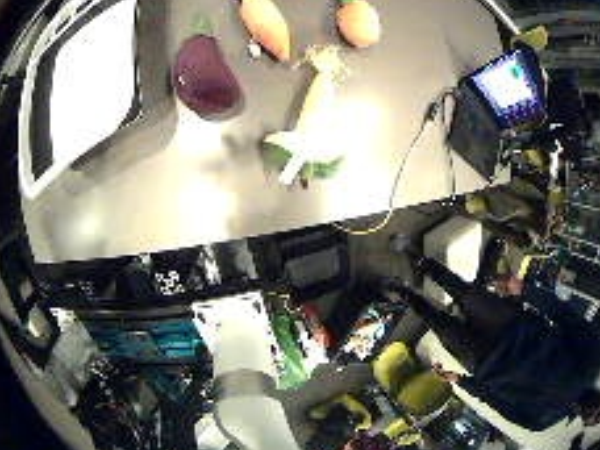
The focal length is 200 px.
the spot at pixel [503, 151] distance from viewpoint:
53 cm
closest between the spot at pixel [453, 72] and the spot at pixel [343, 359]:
the spot at pixel [453, 72]
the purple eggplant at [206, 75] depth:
22 cm
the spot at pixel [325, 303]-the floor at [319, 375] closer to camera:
the spot at pixel [325, 303]
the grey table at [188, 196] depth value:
33 cm
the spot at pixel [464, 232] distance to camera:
115 cm
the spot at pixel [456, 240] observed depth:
112 cm
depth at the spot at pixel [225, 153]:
33 cm
